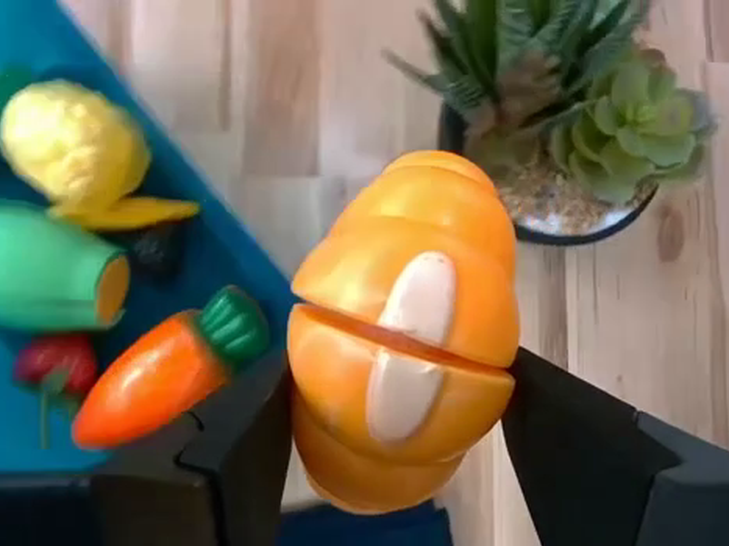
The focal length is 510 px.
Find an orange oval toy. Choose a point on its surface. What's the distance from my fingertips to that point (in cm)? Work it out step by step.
Where the fingertips would meet: pixel (406, 373), depth ≈ 11.0 cm
Orange oval toy: pixel (403, 329), depth ≈ 7.8 cm
Forward = object depth − fingertip depth = 7.8 − 11.0 = -3.2 cm
Right of the fingertips ≈ -0.3 cm
Down from the fingertips ≈ -1.2 cm
Distance = √(forward² + right² + down²) = √((-3.2)² + (-0.3)² + (-1.2)²) = 3.4 cm
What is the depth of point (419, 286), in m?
0.079
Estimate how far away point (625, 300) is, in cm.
27.8
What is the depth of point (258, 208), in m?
0.250
